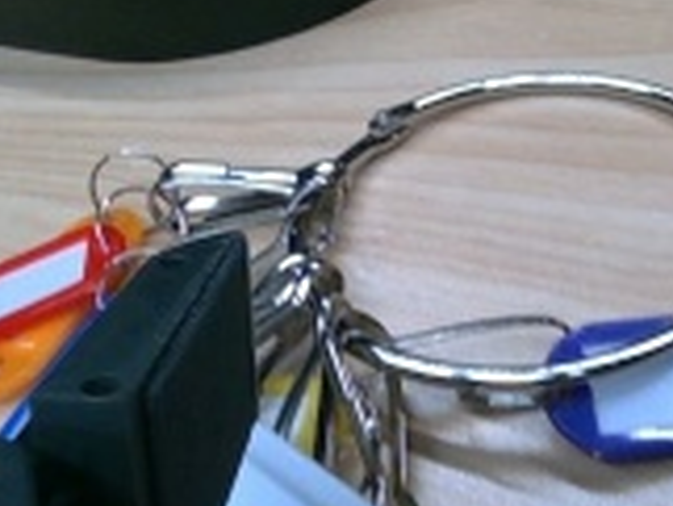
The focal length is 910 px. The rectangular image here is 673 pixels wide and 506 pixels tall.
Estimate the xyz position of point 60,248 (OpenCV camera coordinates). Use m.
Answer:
(-0.054, -0.001, 0.187)

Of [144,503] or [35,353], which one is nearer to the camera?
[144,503]

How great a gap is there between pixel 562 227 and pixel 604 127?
2.9 cm

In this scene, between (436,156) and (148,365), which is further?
(436,156)

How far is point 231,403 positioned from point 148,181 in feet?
0.398

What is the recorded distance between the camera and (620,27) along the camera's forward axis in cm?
20.3

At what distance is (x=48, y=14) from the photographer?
23.8 cm

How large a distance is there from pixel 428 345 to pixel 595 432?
0.120 feet

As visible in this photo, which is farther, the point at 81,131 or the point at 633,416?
the point at 81,131

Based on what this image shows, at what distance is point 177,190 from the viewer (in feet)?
0.624

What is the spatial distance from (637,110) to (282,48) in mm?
90

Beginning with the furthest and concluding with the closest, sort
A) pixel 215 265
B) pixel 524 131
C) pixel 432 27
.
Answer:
pixel 432 27
pixel 524 131
pixel 215 265

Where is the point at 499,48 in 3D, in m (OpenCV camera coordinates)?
(0.038, -0.047, 0.208)

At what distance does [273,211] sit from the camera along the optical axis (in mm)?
184

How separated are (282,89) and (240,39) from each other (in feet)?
0.073

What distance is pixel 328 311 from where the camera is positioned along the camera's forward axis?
0.487 feet

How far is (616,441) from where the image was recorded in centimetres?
12.9

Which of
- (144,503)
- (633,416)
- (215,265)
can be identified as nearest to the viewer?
(144,503)

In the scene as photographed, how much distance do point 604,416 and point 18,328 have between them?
0.109 meters

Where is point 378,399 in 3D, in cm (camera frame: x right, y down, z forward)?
(0.7, 2.3, 14.4)

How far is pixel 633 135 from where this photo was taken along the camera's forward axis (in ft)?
0.589

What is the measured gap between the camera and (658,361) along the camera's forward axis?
0.134 m

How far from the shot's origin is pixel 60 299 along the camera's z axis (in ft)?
0.574
